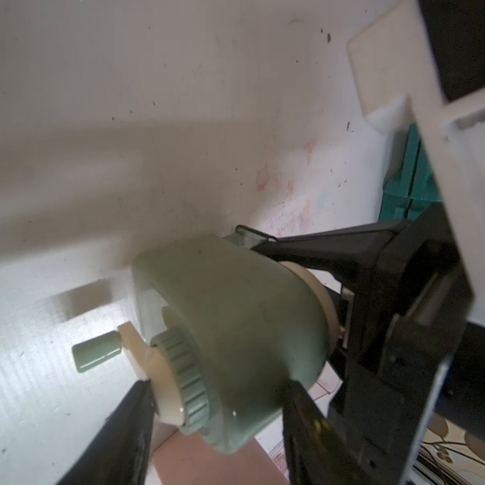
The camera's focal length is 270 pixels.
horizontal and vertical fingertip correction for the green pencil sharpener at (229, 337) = 0.4 cm right; 2.1 cm up
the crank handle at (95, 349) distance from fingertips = 5.7 cm
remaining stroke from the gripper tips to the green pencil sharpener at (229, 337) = 0.5 cm
